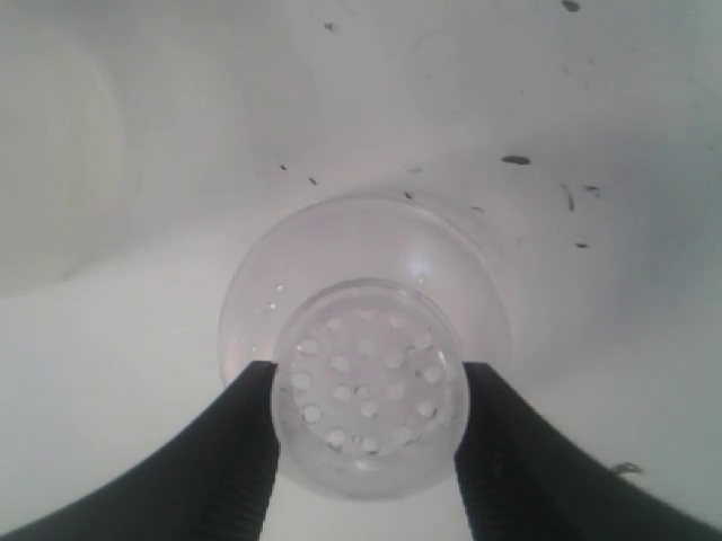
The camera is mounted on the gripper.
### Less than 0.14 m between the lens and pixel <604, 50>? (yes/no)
No.

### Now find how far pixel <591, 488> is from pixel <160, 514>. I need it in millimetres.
55 mm.

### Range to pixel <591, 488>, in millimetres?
74 mm.

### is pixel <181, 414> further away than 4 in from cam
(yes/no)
Yes.

